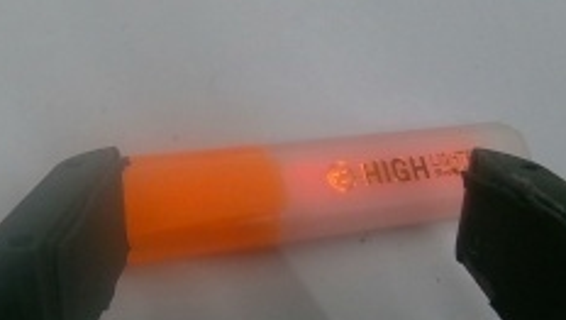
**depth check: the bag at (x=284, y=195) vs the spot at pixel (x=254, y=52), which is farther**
I don't see the bag anywhere in the frame.

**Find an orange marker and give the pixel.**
(x=284, y=194)

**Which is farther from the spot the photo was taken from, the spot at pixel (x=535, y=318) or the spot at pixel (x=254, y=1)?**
The spot at pixel (x=254, y=1)

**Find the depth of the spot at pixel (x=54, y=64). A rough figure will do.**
5 in

